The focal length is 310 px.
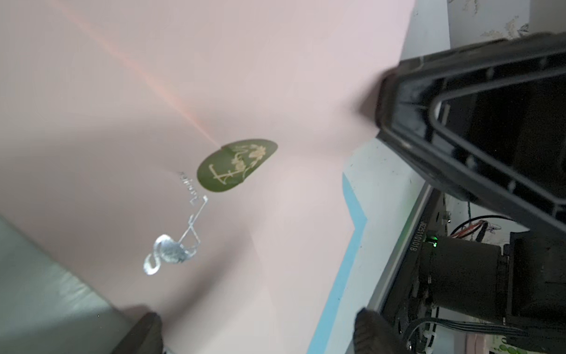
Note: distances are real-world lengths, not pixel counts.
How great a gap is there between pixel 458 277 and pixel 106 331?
292 mm

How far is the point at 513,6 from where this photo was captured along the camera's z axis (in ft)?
1.539

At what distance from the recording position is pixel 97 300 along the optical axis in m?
0.082

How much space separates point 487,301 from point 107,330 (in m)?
0.298

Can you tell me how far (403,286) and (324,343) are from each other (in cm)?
11.7

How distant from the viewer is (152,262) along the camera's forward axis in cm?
9.5

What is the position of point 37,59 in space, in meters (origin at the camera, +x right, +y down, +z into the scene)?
(-0.050, -0.022, 0.059)

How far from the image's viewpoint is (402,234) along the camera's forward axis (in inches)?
11.73

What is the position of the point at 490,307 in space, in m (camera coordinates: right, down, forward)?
(0.171, 0.099, 0.280)

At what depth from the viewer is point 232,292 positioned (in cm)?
12.4

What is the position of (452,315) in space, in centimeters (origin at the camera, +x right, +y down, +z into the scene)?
(17.5, 13.2, 35.1)

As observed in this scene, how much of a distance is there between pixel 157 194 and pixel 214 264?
3.6 cm

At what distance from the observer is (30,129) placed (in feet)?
0.210

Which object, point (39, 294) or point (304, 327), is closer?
point (39, 294)

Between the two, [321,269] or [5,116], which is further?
[321,269]

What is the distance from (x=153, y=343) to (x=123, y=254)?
2.4cm

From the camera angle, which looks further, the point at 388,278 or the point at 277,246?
the point at 388,278

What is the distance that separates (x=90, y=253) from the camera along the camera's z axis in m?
0.080

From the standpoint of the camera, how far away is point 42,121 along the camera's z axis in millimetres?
65

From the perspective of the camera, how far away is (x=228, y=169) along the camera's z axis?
11.2 cm

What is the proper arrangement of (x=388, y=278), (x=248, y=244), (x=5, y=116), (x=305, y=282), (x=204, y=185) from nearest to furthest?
(x=5, y=116)
(x=204, y=185)
(x=248, y=244)
(x=305, y=282)
(x=388, y=278)

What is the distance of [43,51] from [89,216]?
0.038 meters

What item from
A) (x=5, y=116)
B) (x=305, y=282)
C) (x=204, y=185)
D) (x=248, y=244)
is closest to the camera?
(x=5, y=116)
